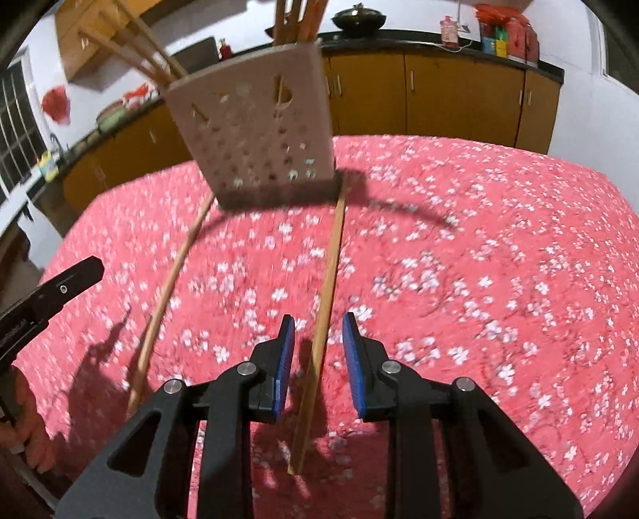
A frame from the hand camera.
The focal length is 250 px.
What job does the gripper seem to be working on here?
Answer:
Putting wooden sticks into a holder
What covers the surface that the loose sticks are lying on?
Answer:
A reddish-pink cloth with white flowers
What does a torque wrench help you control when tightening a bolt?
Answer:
How much turning force is applied
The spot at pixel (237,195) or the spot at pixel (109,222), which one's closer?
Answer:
The spot at pixel (237,195)
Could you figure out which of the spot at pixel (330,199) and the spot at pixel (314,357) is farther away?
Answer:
The spot at pixel (330,199)
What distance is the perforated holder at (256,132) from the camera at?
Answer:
174 mm
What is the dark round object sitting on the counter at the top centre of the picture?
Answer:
It looks like a dark cooking pot or pan with a lid.
